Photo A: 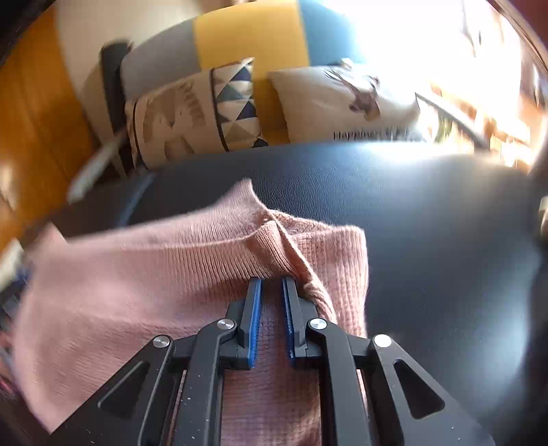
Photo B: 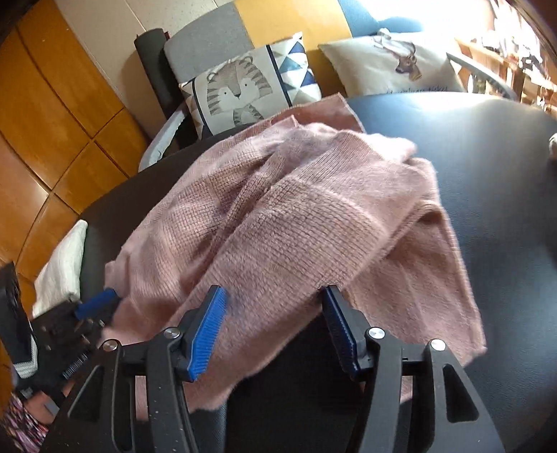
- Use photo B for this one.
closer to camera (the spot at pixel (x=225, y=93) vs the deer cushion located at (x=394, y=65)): The deer cushion located at (x=394, y=65)
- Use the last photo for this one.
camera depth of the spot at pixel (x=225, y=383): 12 centimetres
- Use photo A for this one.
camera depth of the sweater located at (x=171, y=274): 12 centimetres
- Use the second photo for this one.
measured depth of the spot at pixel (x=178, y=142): 91 centimetres
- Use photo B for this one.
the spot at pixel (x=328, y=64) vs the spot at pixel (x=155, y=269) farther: The spot at pixel (x=328, y=64)
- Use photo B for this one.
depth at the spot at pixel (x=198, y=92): 70 centimetres
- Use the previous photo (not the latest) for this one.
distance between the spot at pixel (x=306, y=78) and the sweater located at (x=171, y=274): 63 centimetres
